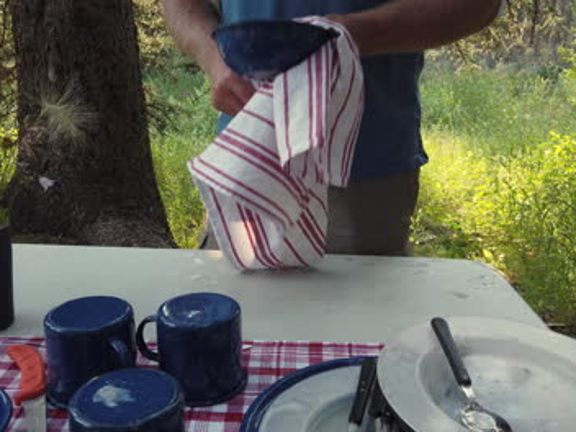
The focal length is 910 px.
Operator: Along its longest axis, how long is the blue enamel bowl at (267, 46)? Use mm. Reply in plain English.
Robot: The estimated length of the blue enamel bowl at (267, 46) is 142 mm.
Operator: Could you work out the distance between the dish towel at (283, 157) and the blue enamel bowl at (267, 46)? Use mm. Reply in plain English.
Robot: The dish towel at (283, 157) and the blue enamel bowl at (267, 46) are 139 mm apart.
